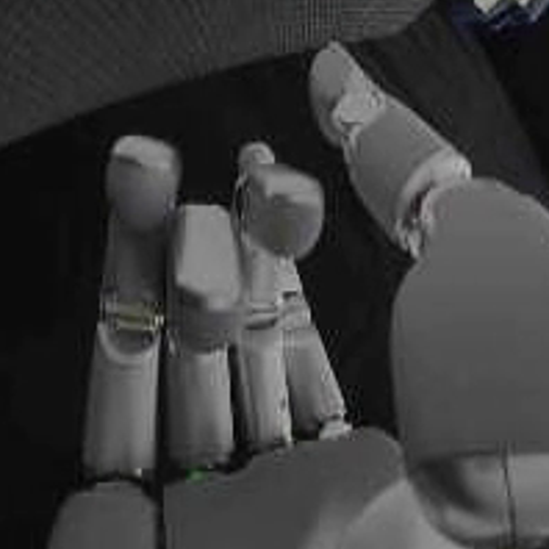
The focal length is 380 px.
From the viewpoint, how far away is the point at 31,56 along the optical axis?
175 mm

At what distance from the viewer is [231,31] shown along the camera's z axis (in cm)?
30.3

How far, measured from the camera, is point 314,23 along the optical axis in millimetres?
399

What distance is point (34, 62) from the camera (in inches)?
7.11

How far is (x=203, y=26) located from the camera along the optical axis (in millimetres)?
268

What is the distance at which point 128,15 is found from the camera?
0.203 m
